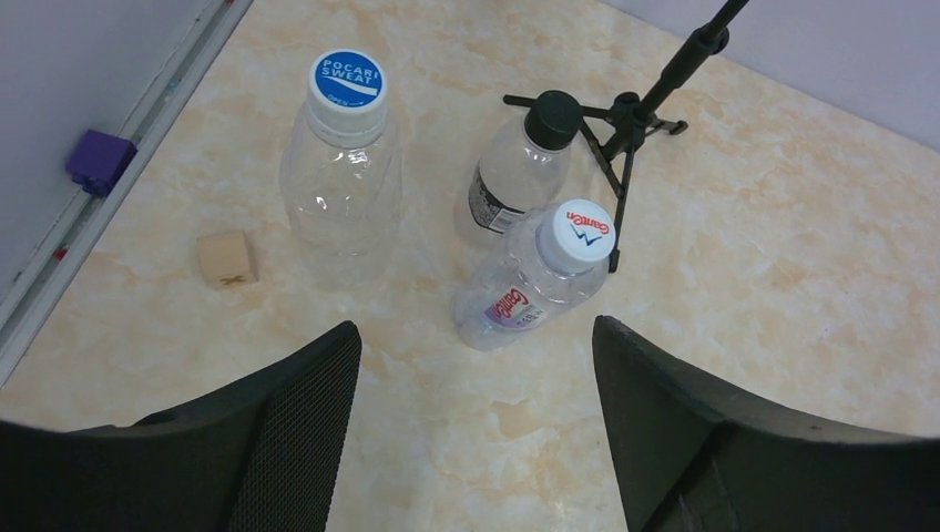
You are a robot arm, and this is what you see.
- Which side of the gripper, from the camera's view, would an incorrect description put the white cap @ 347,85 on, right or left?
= right
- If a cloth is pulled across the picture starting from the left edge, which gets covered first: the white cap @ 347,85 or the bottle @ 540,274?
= the white cap
